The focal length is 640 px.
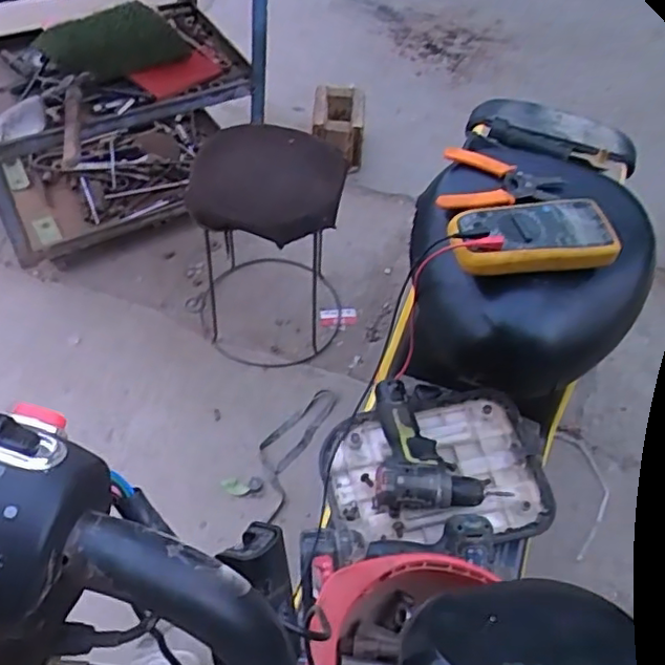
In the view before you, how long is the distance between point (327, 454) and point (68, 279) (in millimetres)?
903

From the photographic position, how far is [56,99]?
1.304 meters

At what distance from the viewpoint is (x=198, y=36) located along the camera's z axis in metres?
1.532

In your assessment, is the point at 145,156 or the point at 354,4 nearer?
the point at 145,156

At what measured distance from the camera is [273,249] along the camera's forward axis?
5.346 feet

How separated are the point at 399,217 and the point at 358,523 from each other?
1.029 metres

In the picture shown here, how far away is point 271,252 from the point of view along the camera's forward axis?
1625 millimetres

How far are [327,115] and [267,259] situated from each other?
506mm

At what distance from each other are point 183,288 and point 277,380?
36.8 centimetres

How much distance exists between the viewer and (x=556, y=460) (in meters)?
1.328

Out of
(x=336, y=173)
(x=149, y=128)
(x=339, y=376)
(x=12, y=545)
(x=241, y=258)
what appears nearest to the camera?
(x=12, y=545)

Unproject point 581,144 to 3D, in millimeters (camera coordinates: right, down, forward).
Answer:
(408, -308, 1040)

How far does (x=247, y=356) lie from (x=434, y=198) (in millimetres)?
770

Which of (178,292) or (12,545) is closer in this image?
(12,545)

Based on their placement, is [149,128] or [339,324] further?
[149,128]

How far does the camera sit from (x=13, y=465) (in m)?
0.177

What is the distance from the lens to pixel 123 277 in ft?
5.057

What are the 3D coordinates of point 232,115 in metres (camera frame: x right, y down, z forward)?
(-0.297, -0.643, 1.886)

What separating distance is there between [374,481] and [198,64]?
1.145 m

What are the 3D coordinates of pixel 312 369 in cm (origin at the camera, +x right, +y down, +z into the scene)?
(-4.7, 8.5, 145.1)

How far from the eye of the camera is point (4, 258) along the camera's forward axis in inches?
59.43

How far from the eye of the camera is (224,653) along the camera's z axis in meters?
0.207

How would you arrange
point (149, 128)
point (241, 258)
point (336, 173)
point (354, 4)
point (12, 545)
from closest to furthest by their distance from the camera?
point (12, 545)
point (336, 173)
point (241, 258)
point (149, 128)
point (354, 4)
